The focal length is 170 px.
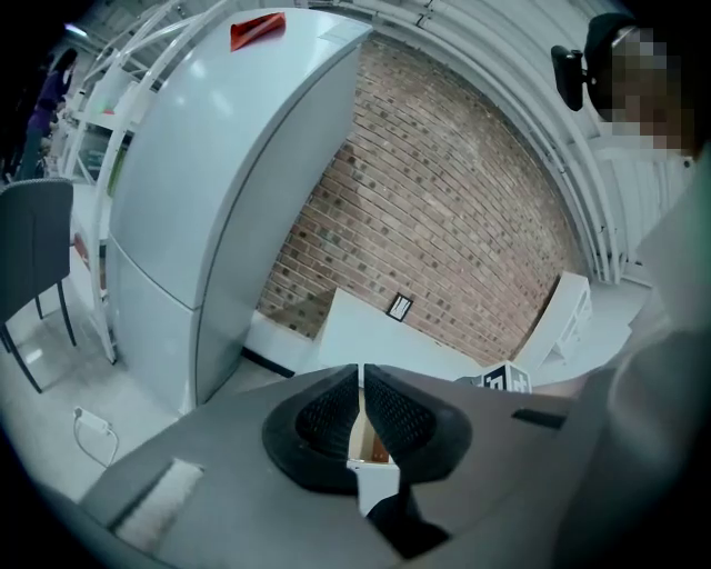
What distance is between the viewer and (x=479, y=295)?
103.7cm

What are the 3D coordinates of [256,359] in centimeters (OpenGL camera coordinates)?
(-69.2, -53.2, -97.0)

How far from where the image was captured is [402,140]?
76.9 cm

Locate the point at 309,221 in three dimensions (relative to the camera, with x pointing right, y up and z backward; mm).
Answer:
(-263, 318, -851)

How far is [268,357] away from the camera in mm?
987

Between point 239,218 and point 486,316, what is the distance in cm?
152.4

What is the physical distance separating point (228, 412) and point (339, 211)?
2.987 feet

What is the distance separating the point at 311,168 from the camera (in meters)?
0.58

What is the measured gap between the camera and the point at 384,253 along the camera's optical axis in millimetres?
925

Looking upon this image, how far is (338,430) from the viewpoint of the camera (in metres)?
0.08

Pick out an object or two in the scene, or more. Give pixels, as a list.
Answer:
- tall white fridge (188, 188)

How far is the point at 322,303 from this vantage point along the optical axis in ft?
3.17

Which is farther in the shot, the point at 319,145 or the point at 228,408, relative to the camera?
the point at 319,145

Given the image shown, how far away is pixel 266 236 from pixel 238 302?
0.29m

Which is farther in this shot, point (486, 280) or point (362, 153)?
point (486, 280)

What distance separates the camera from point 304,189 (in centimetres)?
65.7

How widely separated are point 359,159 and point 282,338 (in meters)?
1.14
